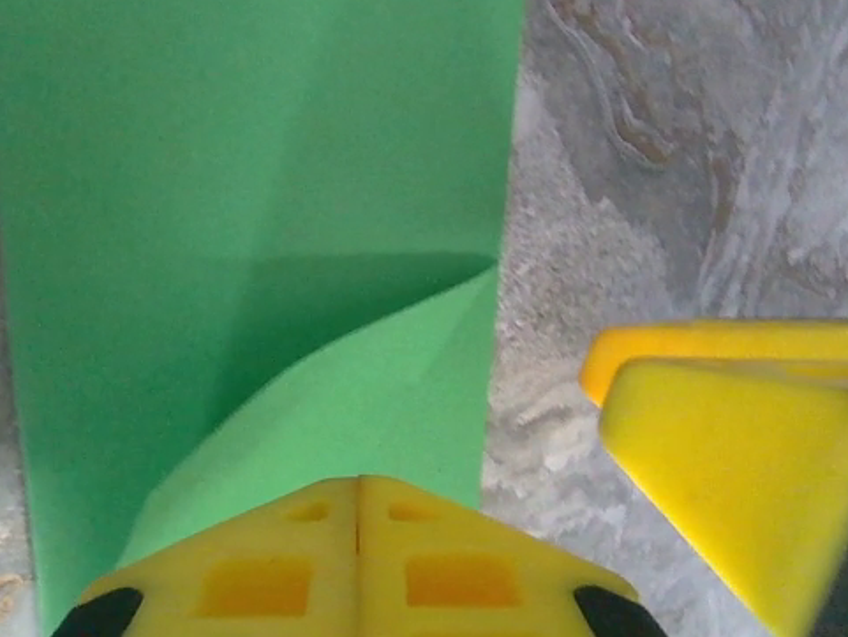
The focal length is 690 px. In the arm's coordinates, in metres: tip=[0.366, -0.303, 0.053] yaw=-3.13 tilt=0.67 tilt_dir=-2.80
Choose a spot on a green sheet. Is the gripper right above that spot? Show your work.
Green sheet: at (251, 34)
Spot straight below the gripper: (234, 421)
Error right in the picture ≈ 0.005 m
Error up in the picture ≈ 0.065 m
Picture right, in the arm's axes = (cos(yaw), sin(yaw)) = (cos(-3.13), sin(-3.13)) = (-1.000, -0.012)
Picture up, in the arm's axes = (-sin(yaw), cos(yaw)) = (0.012, -1.000)
Move = error right × picture right + error up × picture up = 0.005 × (-1.000, -0.012) + 0.065 × (0.012, -1.000) = (-0.004, -0.065) m
Goal = tip + move = (0.366, -0.303) + (-0.004, -0.065) = (0.362, -0.368) m
Length of the move = √((-0.004)² + (-0.065)²) = 0.065 m
Lined up (within 0.02 m)? 0.065 ≥ 0.02, so no
